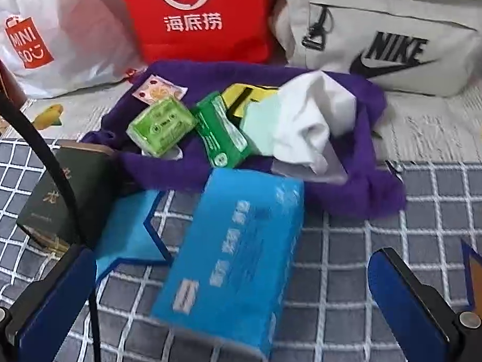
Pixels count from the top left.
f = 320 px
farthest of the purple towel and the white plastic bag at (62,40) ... The white plastic bag.
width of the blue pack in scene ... 8.9 cm.
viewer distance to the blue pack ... 22.6 cm.
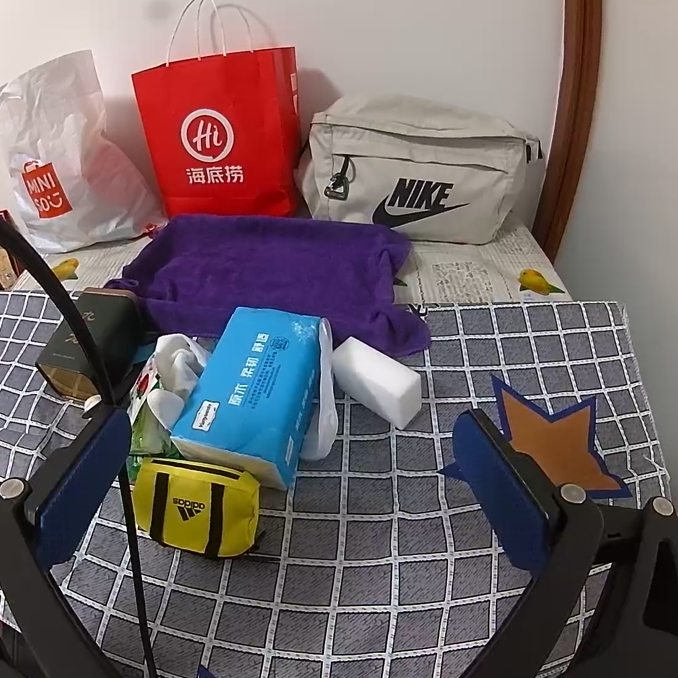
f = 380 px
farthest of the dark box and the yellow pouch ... The dark box.
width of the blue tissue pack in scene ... 9.7 cm.
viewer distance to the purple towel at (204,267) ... 52.1 cm.
